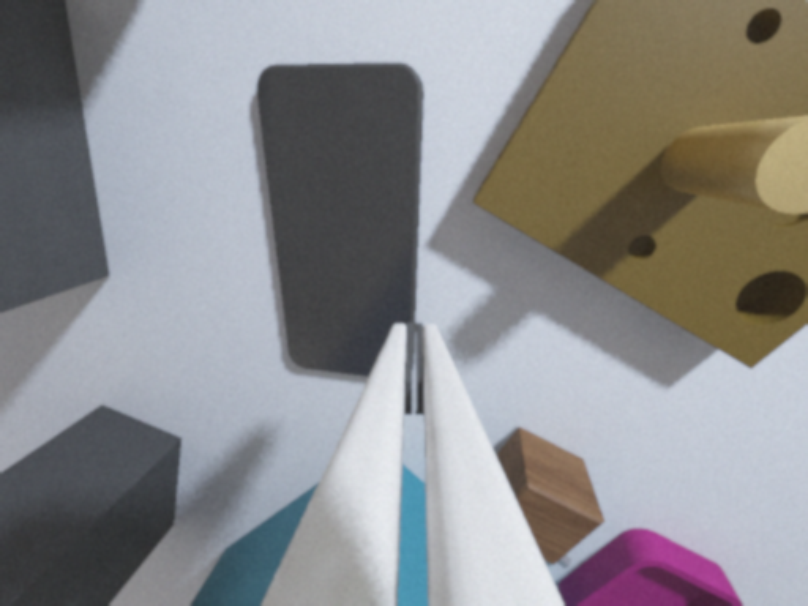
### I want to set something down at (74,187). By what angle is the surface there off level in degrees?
90°.

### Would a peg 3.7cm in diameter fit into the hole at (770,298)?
No.

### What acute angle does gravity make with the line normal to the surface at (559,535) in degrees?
0°.

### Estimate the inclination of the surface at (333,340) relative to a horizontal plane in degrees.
0°.

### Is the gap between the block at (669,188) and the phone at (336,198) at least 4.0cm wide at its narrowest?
No.

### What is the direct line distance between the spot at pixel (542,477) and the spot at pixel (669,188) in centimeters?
14.0cm.

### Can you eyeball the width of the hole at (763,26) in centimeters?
0.9cm.

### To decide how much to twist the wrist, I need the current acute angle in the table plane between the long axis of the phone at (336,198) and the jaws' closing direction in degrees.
88°.

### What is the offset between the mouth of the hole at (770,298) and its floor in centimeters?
1.8cm.

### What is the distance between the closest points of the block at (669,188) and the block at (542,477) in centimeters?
9.1cm.

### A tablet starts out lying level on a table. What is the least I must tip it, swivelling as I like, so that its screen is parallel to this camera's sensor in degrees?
25°.

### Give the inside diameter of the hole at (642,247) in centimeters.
1.0cm.

